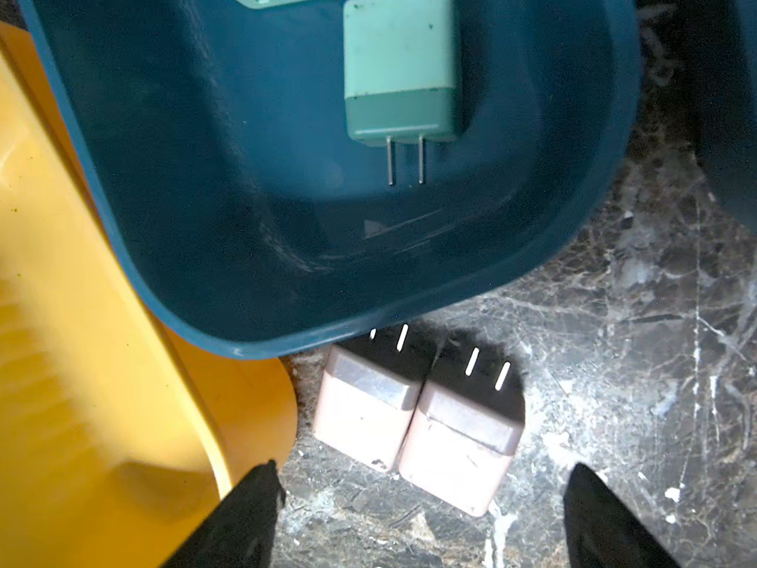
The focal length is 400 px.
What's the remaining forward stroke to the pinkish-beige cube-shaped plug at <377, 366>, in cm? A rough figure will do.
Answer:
6 cm
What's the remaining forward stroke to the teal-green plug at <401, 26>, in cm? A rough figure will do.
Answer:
9 cm
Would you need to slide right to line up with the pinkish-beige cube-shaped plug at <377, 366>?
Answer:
no
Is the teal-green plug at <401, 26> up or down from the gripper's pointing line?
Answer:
up
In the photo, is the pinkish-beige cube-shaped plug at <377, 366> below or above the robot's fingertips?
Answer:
above
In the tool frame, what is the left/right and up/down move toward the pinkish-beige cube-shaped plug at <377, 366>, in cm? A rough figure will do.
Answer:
2 cm left; 2 cm down
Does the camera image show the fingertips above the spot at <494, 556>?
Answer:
yes
